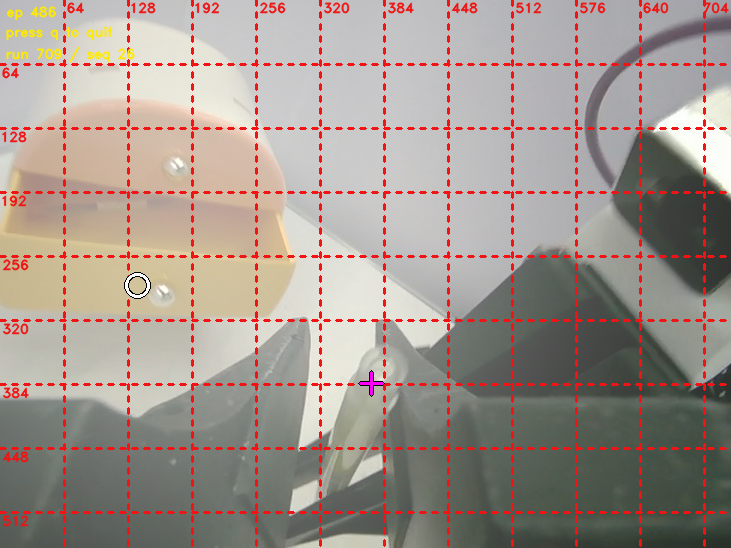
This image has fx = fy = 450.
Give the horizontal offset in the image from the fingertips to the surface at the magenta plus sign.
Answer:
Right: 0.008 m
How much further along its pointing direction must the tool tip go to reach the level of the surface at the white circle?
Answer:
Approx. 0.139 m
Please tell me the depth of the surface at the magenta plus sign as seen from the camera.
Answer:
Approx. 0.085 m
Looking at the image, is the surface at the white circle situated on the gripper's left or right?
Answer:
Left
